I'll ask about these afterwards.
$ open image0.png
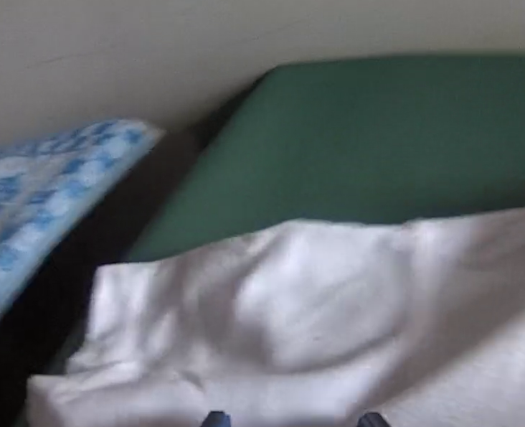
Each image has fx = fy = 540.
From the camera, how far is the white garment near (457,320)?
The white garment near (457,320) lies at roughly 179 mm from the camera.
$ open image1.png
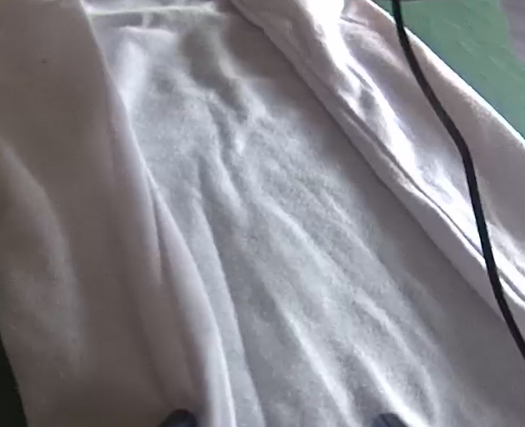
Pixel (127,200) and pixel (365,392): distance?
The distance separating pixel (127,200) and pixel (365,392) is roughly 109 mm.
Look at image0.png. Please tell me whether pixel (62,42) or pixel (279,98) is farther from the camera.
Between pixel (62,42) and pixel (279,98), the greater distance from the camera belongs to pixel (62,42).
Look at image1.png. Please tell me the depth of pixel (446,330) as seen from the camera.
Seen from the camera, pixel (446,330) lies at a depth of 205 mm.
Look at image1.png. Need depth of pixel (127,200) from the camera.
The distance between the camera and pixel (127,200) comes out to 187 mm.
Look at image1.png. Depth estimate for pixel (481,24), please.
Looking through the camera, pixel (481,24) is about 403 mm away.
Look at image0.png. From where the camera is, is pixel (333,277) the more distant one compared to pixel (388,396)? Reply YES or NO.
YES
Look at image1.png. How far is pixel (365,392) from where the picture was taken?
Measured from the camera, pixel (365,392) is 180 mm away.
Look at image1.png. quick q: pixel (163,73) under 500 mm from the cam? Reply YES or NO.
YES
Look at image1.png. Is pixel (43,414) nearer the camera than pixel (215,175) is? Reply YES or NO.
YES
